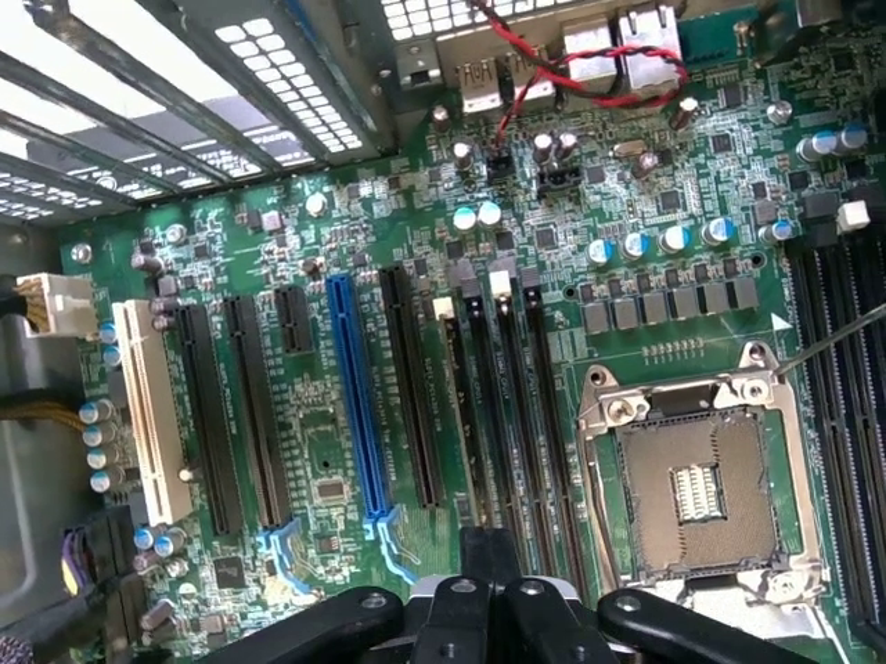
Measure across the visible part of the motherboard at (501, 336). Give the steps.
Actual size ≈ 26.2 cm
Edges: (101, 336), (802, 337)
Size in the image = sqrt((802 - 101)^2 + (337 - 336)^2) = 701 px
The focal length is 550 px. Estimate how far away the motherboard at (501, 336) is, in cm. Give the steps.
Distance = focal length * actual size / size in the image = 550 * 26.2 / 701 = 20.6 cm
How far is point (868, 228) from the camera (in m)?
0.17
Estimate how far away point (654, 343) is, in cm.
19.8
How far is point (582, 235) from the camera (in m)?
0.20
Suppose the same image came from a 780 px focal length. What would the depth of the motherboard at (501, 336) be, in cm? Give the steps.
Distance = focal length * actual size / size in the image = 780 * 26.2 / 701 = 29.2 cm
